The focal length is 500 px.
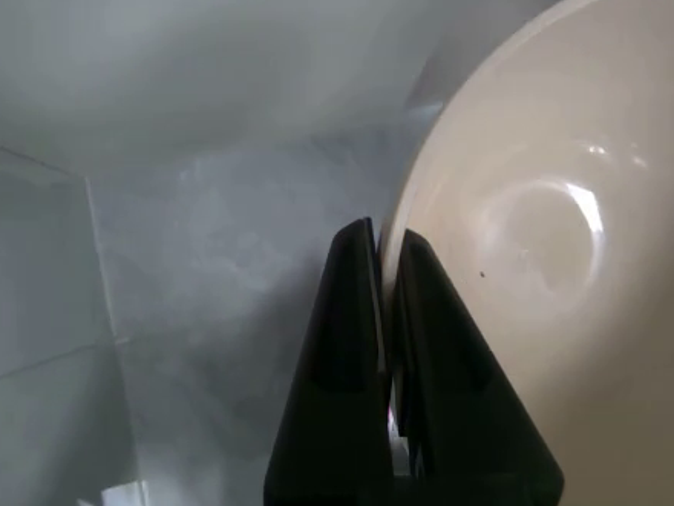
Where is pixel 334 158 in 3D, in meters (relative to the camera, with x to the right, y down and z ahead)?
(-0.003, -0.133, 0.710)

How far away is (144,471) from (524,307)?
722mm

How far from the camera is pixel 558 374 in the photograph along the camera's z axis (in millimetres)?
170

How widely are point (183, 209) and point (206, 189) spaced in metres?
0.042

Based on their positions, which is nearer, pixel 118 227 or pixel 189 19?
pixel 189 19

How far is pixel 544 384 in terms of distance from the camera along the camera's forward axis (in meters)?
0.169

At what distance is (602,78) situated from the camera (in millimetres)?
144

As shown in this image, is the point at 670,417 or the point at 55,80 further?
the point at 55,80

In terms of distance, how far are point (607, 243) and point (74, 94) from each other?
380 mm

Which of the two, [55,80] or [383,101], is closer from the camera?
[55,80]

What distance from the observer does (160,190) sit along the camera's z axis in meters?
0.692

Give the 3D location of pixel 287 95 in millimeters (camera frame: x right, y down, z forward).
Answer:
(-48, -153, 493)

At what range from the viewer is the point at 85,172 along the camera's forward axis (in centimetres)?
60.4

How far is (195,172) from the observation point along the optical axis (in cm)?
69.3

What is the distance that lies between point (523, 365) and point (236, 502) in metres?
0.701

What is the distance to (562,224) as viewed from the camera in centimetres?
17.0

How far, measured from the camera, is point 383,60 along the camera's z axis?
44.8 centimetres

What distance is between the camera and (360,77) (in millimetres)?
476

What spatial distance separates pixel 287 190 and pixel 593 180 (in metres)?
0.565

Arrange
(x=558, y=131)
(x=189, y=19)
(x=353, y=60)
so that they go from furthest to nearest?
(x=353, y=60) → (x=189, y=19) → (x=558, y=131)

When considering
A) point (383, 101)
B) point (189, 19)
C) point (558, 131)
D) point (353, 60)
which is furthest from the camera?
point (383, 101)

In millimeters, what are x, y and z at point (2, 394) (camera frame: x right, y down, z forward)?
(-308, 131, 458)

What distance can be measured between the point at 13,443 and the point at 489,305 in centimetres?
48.6
